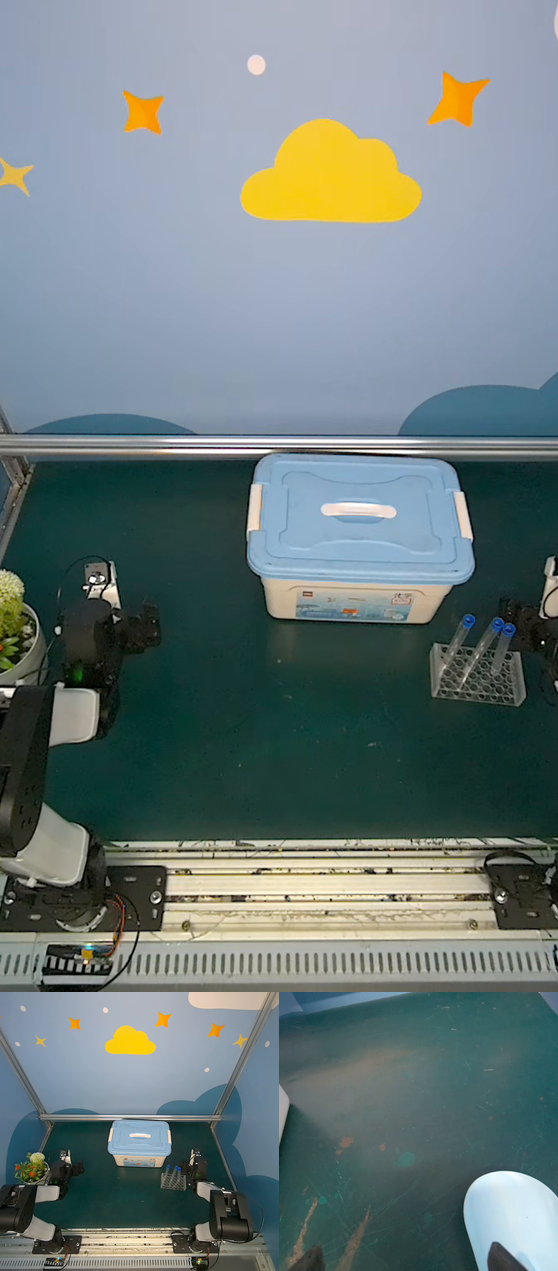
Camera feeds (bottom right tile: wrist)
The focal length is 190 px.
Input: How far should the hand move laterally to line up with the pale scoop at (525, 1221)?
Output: From here, 9.6cm right.
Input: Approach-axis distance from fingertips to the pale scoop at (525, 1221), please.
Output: Still 4.4cm.
